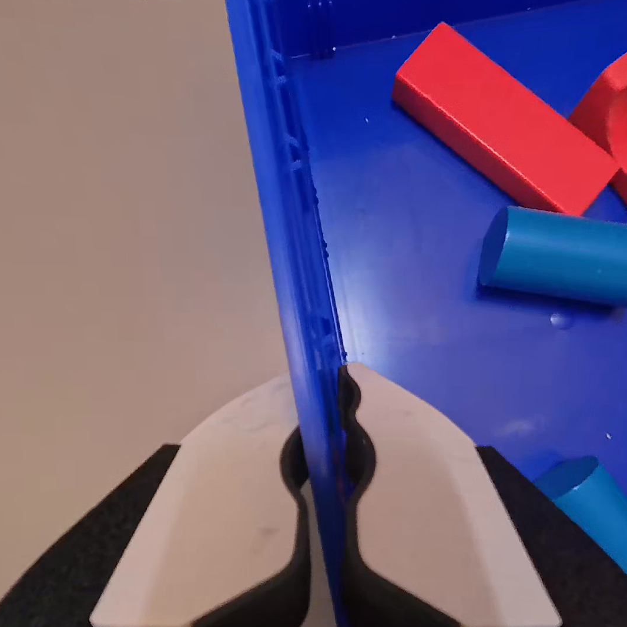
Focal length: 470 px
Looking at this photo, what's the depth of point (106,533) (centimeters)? Somewhere near 7.1 centimeters.
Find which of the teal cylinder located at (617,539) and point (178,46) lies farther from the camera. Looks like point (178,46).
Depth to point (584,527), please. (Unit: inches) Close to 5.8 inches.
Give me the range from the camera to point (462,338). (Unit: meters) Maybe 0.196 meters.
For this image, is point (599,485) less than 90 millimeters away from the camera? No.
